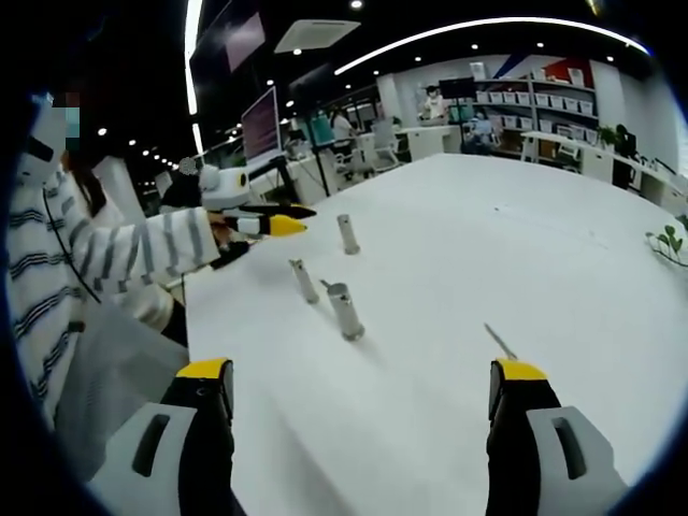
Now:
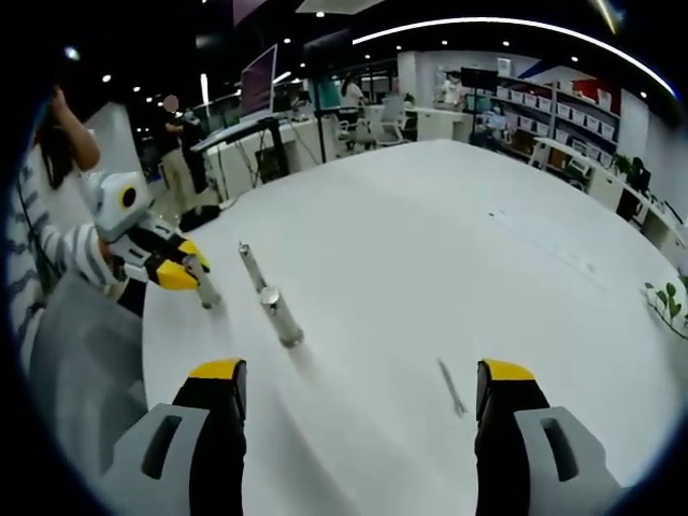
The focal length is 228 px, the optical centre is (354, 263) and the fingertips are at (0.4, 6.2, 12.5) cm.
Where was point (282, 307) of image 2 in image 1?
[350, 301]
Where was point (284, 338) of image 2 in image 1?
[347, 333]
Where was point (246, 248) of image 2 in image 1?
[300, 262]
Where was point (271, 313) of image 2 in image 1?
[342, 304]
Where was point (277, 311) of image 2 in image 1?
[348, 302]
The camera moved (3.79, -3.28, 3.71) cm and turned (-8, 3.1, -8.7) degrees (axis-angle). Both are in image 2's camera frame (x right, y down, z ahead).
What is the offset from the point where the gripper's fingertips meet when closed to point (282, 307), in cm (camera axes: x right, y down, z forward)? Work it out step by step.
Same point in image 1: (350, 301)
Lens distortion: small
Corrected for the turn = (350, 301) rotated by (8, -3.1, 8.7) degrees = (335, 267)
Parallax in x = 335 − 282 = 53 px
Pixels from centre = 335 − 354 = -19 px
Depth = (focal length × move right − pixels from centre × move ahead) ÷ parallax = (228 × 3.79 − (-19) × 3.71) ÷ 53 = (864.12 − (-70.49)) ÷ 53 = 934.61 ÷ 53 = 17.6 cm
Right of the camera ≈ -5.9 cm
Down from the camera ≈ 3.6 cm
Offset = (right, down, depth) − fingertips = (-5.9, 3.6, 17.6) − (0.4, 6.2, 12.5) = (-6.3, -2.6, 5.1) cm
Between the fingers? no
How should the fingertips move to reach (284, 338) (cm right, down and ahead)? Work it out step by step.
Same point in image 1: (347, 333)
Lens distortion: too large to triangulate
Estimated depth ≈ 19.6 cm
Right of the camera ≈ -6.5 cm
Down from the camera ≈ 6.9 cm
Offset = (right, down, depth) − fingertips = (-6.5, 6.9, 19.6) − (0.4, 6.2, 12.5) = (-6.9, 0.7, 7.1) cm
Between the fingers? no
